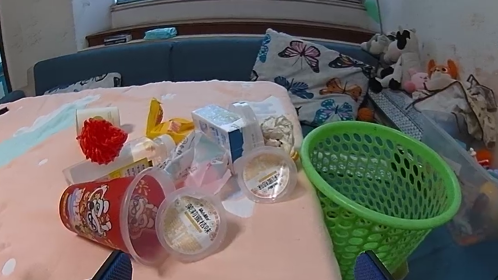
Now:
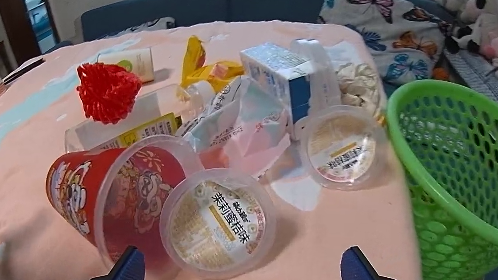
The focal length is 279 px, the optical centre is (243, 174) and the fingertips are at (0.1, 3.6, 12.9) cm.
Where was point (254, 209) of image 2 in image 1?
[212, 212]
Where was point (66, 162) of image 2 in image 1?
[81, 188]
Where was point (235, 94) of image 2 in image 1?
[190, 143]
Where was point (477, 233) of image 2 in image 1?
[375, 221]
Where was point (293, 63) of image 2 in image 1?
[231, 120]
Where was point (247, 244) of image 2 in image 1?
[209, 234]
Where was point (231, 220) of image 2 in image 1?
[199, 220]
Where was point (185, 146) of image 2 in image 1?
[166, 175]
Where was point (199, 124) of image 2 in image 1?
[168, 165]
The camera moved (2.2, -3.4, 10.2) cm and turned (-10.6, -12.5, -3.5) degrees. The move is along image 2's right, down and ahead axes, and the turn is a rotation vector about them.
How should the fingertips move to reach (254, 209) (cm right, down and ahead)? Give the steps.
Match in image 1: (212, 212)
Lens distortion: small
Corrected for the turn = (212, 212) rotated by (10.6, 12.5, 3.5) degrees = (273, 160)
Shift in y = 160 - 209 = -49 px
Pixels from centre = 160 - 174 = -14 px
Depth = (focal length × move down - pixels from centre × move ahead) / shift = (279 × (-3.4) - (-14) × 10.2) / (-49) = (-948.6 - (-142.8)) / (-49) = -805.8 / (-49) = 16.4 cm
Right of the camera = (x - centre x) × depth / focal length = (254 - 243) × 16.4 / 279 = 0.6 cm
Down from the camera = (y - centre y) × depth / focal length = (209 - 174) × 16.4 / 279 = 2.1 cm
From the fingertips = (right, down, depth) - fingertips = (0.6, 2.1, 16.4) - (0.1, 3.6, 12.9) = (0.5, -1.5, 3.5) cm
Is that point where the fingertips would close? no
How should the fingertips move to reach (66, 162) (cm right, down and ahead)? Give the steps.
Match in image 1: (81, 188)
Lens distortion: large, but it has little effect on this depth
Corrected for the turn = (81, 188) rotated by (10.6, 12.5, 3.5) degrees = (154, 130)
Shift in x = 154 - 66 = 88 px
Pixels from centre = 154 - 243 = -89 px
Depth = (focal length × move right - pixels from centre × move ahead) / shift = (279 × 2.2 - (-89) × 10.2) / 88 = (613.8 - (-907.8)) / 88 = 1521.6 / 88 = 17.3 cm
Right of the camera ≈ -12.8 cm
Down from the camera ≈ -0.8 cm
From the fingertips = (right, down, depth) - fingertips = (-12.8, -0.8, 17.3) - (0.1, 3.6, 12.9) = (-12.9, -4.4, 4.4) cm
Is that point where the fingertips would close? no
